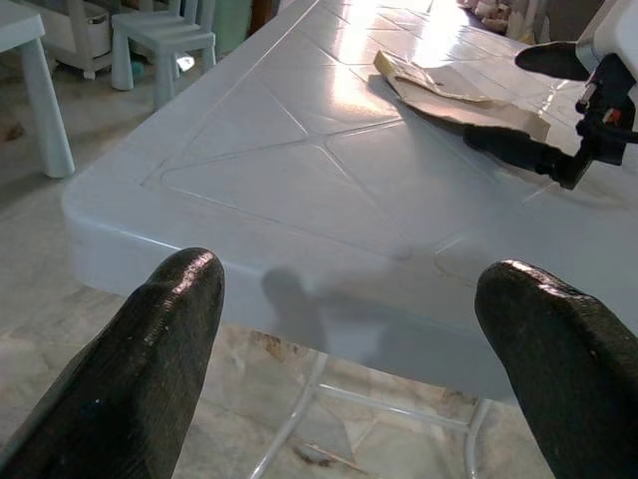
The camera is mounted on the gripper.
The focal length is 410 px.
Question: Between pixel (284,235) and pixel (199,295), what's closest to the camera?
Answer: pixel (199,295)

Question: Between pixel (386,279) and pixel (329,132), what's closest to the camera?
Answer: pixel (386,279)

Question: Between pixel (536,226) and pixel (129,178), what's closest to the camera?
Answer: pixel (129,178)

Question: Taking 2 meters as the threshold, is pixel (38,123) beyond it from the camera?
Answer: nope

Question: How far are pixel (284,235) and pixel (536,226) from each other (metres)? Number only.
Answer: 0.17

Question: How much is the distance from pixel (129,178) to pixel (199,295) (metres)? Number only.
Answer: 0.14

